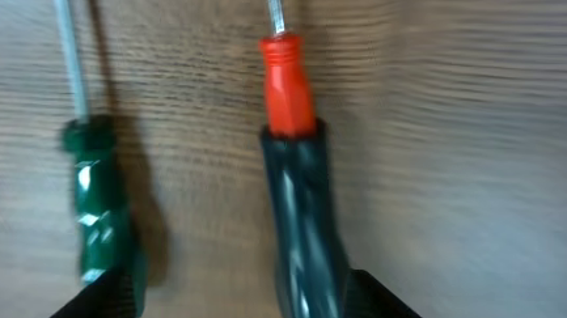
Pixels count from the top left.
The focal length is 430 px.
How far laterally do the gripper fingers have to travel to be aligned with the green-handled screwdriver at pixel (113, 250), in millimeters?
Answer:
Probably 38 mm left.
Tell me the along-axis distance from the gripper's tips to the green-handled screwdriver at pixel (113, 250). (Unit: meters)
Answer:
Around 0.029 m forward.
